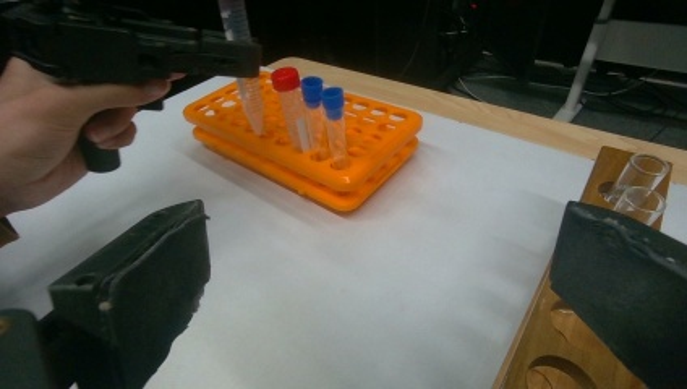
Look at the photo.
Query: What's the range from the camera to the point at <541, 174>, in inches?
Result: Maybe 13 inches.
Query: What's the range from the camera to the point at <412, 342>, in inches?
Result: Maybe 9 inches.
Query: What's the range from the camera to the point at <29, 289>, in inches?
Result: Maybe 11 inches.
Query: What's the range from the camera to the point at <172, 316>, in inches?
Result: Maybe 3 inches.
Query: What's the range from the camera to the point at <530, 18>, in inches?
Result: Maybe 56 inches.
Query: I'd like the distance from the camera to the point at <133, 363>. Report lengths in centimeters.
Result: Depth: 6 centimeters.
